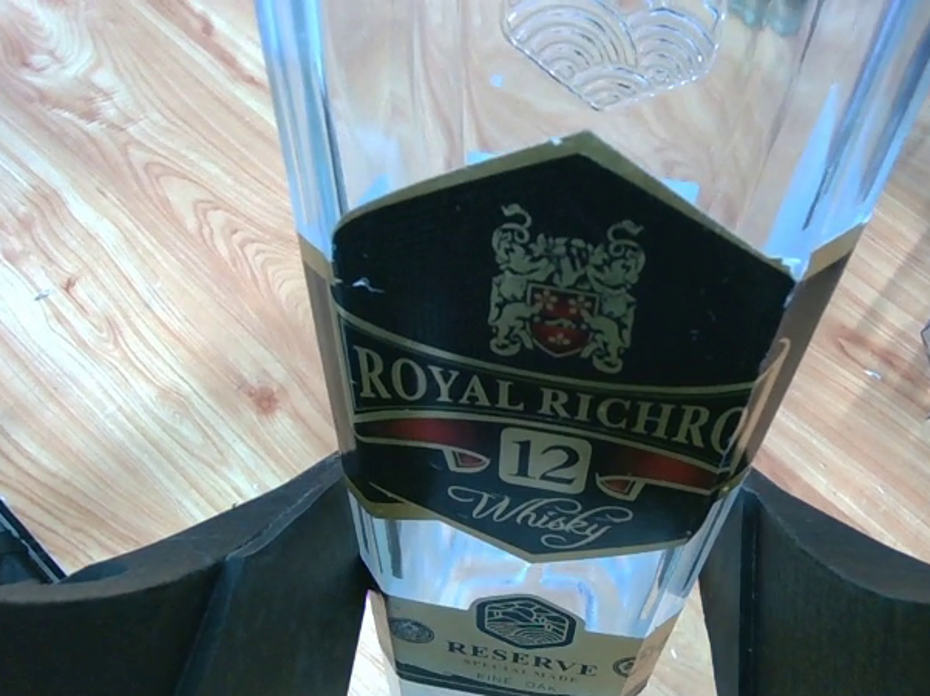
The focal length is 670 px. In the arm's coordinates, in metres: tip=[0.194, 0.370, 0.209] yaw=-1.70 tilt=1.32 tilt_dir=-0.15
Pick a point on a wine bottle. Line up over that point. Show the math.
Wine bottle: at (590, 168)
Going straight down, the gripper lands at: (537, 453)
Gap right in the image: about 0.002 m
Gap up in the image: about -0.006 m (as if seen from straight overhead; perspective puts the point's pixel above the landing spot)
Image right, in the arm's axes = (cos(yaw), sin(yaw)) = (cos(-1.70), sin(-1.70)) = (-0.129, -0.992)
Image up, in the arm's axes = (-sin(yaw), cos(yaw)) = (0.992, -0.129)
Move = gap right * image right + gap up * image up = 0.002 * (-0.129, -0.992) + (-0.006) * (0.992, -0.129) = (-0.006, -0.001) m
Target = tip + move = (0.194, 0.370) + (-0.006, -0.001) = (0.188, 0.369) m
Length of the move = sqrt((-0.006)^2 + (-0.001)^2) = 0.006 m
Lined up before moving (within 0.02 m)? 0.006 < 0.02, so yes
